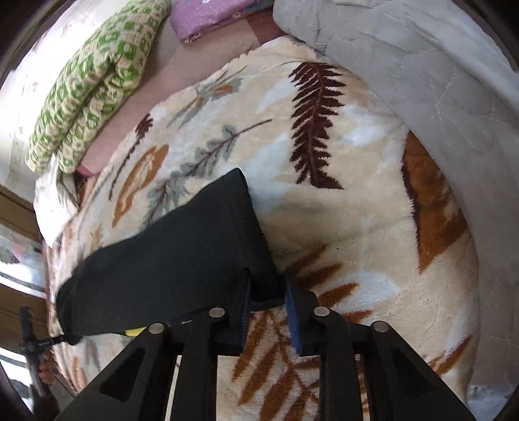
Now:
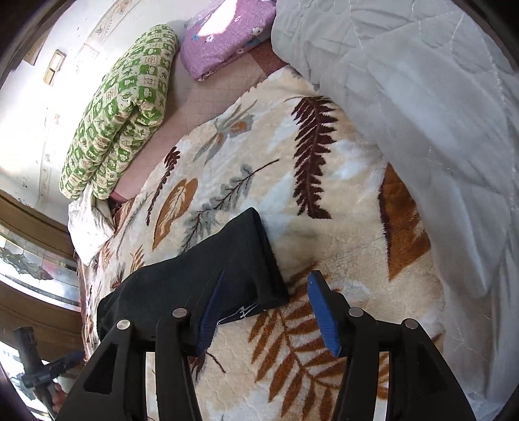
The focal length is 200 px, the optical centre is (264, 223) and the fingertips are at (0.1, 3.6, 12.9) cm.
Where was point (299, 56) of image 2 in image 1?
[310, 15]
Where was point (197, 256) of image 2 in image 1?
[162, 235]
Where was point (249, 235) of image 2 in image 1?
[229, 205]
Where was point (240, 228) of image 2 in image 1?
[221, 195]
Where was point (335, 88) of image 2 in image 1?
[357, 42]
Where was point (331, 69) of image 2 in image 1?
[354, 22]
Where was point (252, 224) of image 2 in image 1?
[238, 189]
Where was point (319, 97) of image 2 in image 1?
[322, 63]
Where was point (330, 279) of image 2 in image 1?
[345, 270]
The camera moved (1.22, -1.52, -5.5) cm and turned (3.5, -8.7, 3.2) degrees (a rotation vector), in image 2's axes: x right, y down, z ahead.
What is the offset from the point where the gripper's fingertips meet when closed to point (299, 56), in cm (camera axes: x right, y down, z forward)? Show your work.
Same point in image 1: (310, 15)
Lens distortion: too large to triangulate
Depth by eye ≈ 19.2 cm
Right of the camera ≈ 4.6 cm
Down from the camera ≈ -22.1 cm
From the fingertips = (right, down, depth) − fingertips = (4.6, -22.1, 19.2) − (0.1, 3.6, 12.9) = (4.5, -25.7, 6.3) cm
Between the fingers? no
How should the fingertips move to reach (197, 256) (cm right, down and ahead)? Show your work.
Same point in image 1: (162, 235)
Lens distortion: small
Without the rotation = (162, 235) rotated by (-3.5, 8.7, -3.2) degrees = (198, 251)
Disparity in y = 251 − 256 = -5 px, too small to triangulate
Depth by eye ≈ 25.1 cm
Right of the camera ≈ -9.0 cm
Down from the camera ≈ 4.5 cm
From the fingertips = (right, down, depth) − fingertips = (-9.0, 4.5, 25.1) − (0.1, 3.6, 12.9) = (-9.1, 0.9, 12.2) cm
Between the fingers? no
